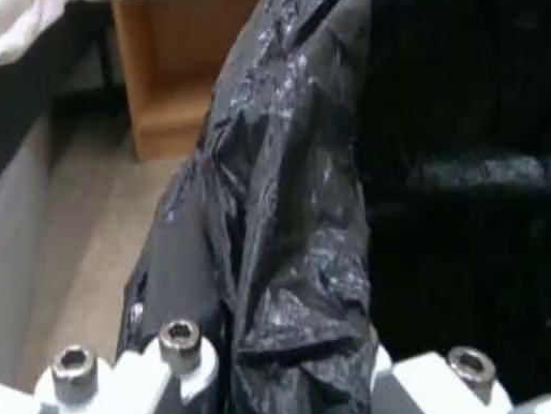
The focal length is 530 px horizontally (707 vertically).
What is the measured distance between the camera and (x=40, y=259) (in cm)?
87.8

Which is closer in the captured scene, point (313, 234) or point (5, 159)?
point (313, 234)

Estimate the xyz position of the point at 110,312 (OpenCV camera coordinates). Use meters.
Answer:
(-0.251, 0.120, 0.762)

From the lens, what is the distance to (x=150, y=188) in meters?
1.026

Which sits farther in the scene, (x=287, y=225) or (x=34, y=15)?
(x=34, y=15)

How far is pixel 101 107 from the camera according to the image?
1373 mm

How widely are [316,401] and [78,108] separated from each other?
141.0cm

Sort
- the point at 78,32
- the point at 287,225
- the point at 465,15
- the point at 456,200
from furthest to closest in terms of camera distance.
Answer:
the point at 78,32, the point at 456,200, the point at 465,15, the point at 287,225

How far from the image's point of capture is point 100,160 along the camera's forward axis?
113.8cm

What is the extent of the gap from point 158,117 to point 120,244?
295 mm

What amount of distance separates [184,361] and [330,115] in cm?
5.3

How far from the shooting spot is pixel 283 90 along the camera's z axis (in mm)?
117

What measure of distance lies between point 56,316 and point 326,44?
0.742 metres

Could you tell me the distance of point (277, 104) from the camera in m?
0.115

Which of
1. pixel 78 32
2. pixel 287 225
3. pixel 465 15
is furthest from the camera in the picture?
pixel 78 32

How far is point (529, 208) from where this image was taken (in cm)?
21.8

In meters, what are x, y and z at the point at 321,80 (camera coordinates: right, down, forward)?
(0.010, -0.021, 0.120)

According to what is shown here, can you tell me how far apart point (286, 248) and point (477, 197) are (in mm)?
131

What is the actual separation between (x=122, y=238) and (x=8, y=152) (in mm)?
266

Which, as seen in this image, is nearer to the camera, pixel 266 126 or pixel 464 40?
pixel 266 126

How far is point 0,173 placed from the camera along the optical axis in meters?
0.651

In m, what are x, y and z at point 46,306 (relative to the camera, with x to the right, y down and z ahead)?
(-0.362, 0.118, 0.778)

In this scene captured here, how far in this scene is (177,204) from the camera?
0.413 feet
